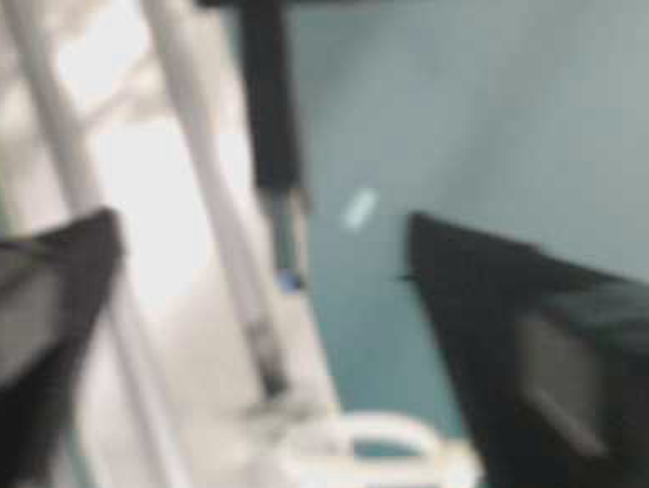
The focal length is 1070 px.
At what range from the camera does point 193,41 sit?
214 mm

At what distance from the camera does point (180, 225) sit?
0.211m

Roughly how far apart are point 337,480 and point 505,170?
0.153 metres

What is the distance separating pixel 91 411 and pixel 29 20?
7.2 cm

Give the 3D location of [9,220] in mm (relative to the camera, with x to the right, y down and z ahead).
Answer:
(-56, -4, 187)

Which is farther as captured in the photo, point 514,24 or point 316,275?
point 514,24

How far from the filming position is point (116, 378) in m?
0.199

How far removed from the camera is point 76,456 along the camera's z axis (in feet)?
0.650

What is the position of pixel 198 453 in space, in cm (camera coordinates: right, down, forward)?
(-2.5, 4.1, 21.0)

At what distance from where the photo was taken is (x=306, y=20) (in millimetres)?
274

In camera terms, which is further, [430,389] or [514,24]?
[514,24]

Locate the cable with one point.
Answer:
(269, 106)

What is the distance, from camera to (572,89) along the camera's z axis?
353mm

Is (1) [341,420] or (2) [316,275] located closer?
(1) [341,420]

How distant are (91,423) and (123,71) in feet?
0.219

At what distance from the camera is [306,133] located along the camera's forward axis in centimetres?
27.0

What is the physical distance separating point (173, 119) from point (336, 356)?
0.284 ft

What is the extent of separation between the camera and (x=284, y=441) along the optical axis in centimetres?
21.1
